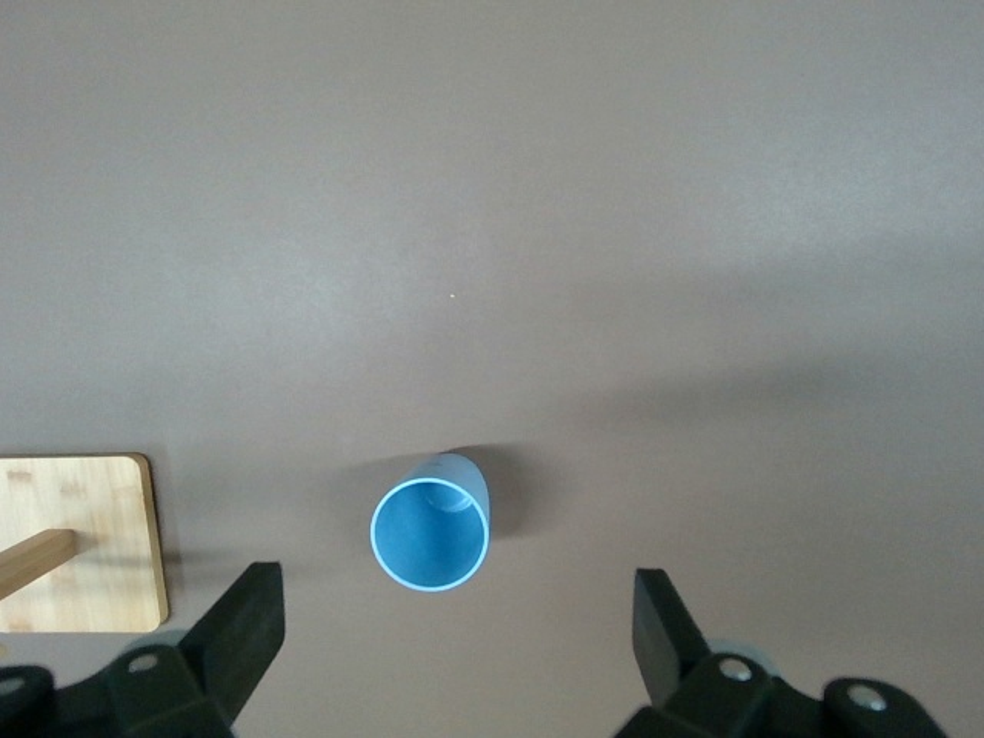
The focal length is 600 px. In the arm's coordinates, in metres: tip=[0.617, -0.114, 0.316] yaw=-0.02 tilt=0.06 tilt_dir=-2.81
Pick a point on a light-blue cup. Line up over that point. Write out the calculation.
Light-blue cup: pixel (428, 531)
Going straight down, the gripper lands at: (508, 408)
Error right in the image ≈ -0.063 m
Error up in the image ≈ -0.091 m
Image right, in the arm's axes = (cos(yaw), sin(yaw)) = (cos(-0.02), sin(-0.02)) = (1.000, -0.020)
Image up, in the arm's axes = (-sin(yaw), cos(yaw)) = (0.020, 1.000)
Move = error right × image right + error up × image up = -0.063 × (1.000, -0.020) + (-0.091) × (0.020, 1.000) = (-0.065, -0.090) m
Target = tip + move = (0.617, -0.114) + (-0.065, -0.090) = (0.552, -0.204) m
Distance to move = √((-0.065)² + (-0.090)²) = 0.111 m
Lined up before moving (within 0.02 m)? 0.111 ≥ 0.02, so no
